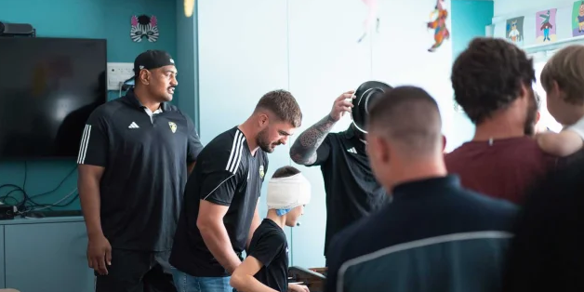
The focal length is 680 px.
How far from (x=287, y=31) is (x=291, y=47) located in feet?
0.31

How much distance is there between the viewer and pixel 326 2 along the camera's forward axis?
389 centimetres

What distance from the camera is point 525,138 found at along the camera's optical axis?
1.41 m

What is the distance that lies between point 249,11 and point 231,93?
1.53 feet

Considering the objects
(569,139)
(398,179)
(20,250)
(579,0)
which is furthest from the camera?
(579,0)

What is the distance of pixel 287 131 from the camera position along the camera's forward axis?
2658mm

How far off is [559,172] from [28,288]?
148 inches

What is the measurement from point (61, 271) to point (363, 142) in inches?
75.6

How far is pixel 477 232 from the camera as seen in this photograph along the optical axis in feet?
3.38

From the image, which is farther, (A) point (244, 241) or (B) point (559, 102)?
(A) point (244, 241)

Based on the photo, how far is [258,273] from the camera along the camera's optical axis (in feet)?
7.41

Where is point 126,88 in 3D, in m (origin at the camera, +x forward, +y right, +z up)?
(4.26, -1.04, 0.36)

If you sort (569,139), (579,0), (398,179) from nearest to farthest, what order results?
(398,179), (569,139), (579,0)

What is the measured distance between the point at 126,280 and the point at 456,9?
141 inches

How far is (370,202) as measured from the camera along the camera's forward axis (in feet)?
9.49

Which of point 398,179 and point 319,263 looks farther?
point 319,263

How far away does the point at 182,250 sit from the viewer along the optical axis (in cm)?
259

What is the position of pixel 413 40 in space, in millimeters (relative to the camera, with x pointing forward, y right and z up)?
(4060, 728, 633)

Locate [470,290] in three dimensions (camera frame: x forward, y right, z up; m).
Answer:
(1.04, 0.27, -0.22)

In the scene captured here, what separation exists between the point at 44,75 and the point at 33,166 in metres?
0.58

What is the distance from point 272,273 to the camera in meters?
2.28

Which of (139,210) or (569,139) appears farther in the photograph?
(139,210)

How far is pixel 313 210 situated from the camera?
151 inches
